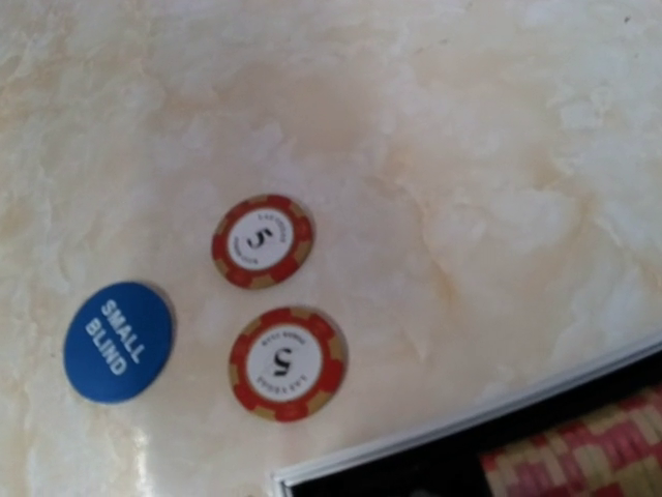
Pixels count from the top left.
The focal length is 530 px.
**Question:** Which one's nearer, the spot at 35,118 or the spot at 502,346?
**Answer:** spot at 502,346

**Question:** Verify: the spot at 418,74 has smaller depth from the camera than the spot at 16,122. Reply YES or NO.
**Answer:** YES

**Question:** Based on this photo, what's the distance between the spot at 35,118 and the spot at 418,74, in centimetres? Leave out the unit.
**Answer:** 21.5

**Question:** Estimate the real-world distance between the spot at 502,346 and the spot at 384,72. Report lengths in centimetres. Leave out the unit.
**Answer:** 13.1

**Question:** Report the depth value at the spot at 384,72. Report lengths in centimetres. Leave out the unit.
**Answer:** 22.8

